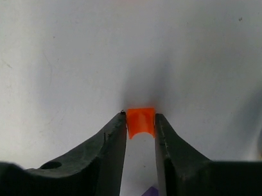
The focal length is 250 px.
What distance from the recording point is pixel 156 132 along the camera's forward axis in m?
0.139

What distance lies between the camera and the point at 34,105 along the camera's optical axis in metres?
0.158

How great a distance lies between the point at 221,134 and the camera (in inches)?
6.06

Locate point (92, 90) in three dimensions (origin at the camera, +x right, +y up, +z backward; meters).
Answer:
(-0.022, 0.005, -0.148)

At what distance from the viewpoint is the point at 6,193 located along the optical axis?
0.124ft

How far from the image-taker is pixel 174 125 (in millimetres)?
154

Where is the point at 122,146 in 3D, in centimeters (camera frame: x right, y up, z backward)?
(-0.4, -2.7, -14.5)

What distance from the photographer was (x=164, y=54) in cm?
13.2

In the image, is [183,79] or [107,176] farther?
[183,79]

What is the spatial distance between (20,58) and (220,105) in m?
0.116

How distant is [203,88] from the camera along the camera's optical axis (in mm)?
140

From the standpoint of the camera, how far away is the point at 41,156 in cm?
17.9

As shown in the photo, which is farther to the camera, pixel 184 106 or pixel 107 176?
pixel 184 106

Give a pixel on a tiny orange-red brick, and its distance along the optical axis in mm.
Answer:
[142, 124], 151 mm

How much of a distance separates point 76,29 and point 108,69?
1.05 inches

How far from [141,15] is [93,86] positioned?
4.9cm

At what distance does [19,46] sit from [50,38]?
19 mm

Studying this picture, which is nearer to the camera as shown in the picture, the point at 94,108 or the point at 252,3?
the point at 252,3
